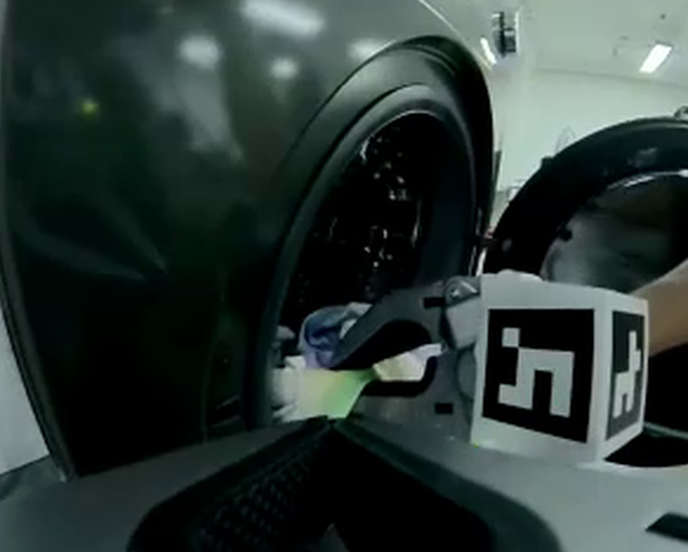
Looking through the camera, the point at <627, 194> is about 368 millimetres away.
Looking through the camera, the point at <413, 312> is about 231 millimetres away.
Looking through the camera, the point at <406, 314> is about 235 millimetres away.
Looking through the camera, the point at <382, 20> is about 173 millimetres away.
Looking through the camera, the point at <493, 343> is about 163 millimetres away.
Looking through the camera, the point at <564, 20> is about 3402 millimetres away.
